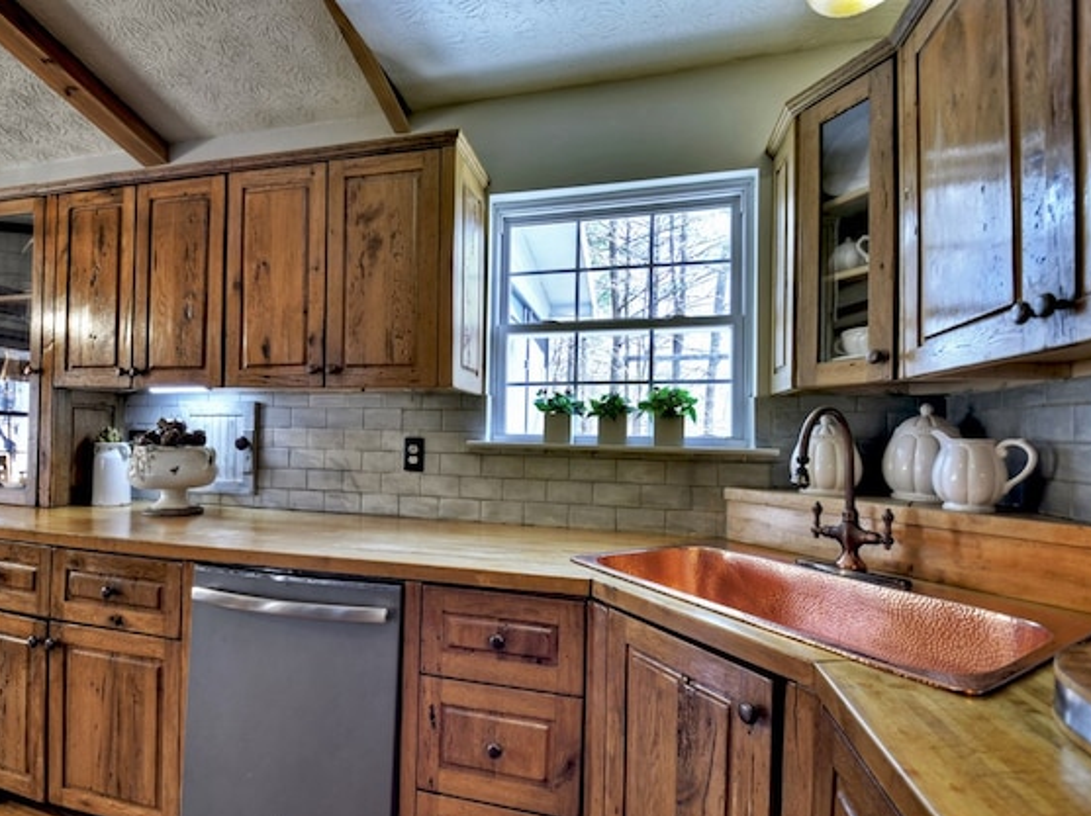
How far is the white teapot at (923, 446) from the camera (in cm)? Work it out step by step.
Edge pixels: (932, 404), (900, 500)
Physical size ≈ 28.0 cm
Size in the image = √((932 - 900)² + (500 - 404)²) = 101 px
Focal length ≈ 560 px
Depth = focal length × physical size / size in the image = 560 × 28.0 / 101 = 155.2 cm
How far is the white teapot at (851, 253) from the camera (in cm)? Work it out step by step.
Edge pixels: (829, 258), (869, 258)
Physical size ≈ 10.6 cm
Size in the image = 869 - 829 = 40 px
Depth = focal length × physical size / size in the image = 560 × 10.6 / 40 = 148.4 cm
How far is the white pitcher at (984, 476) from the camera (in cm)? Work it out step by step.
Edge pixels: (932, 466), (1036, 465)
Physical size ≈ 23.5 cm
Size in the image = √((1036 - 932)² + (466 - 465)²) = 104 px
Depth = focal length × physical size / size in the image = 560 × 23.5 / 104 = 126.5 cm
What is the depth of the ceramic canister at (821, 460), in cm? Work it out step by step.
Edge pixels: (826, 414), (826, 496)
Physical size ≈ 23.7 cm
Size in the image = 496 - 414 = 82 px
Depth = focal length × physical size / size in the image = 560 × 23.7 / 82 = 161.9 cm
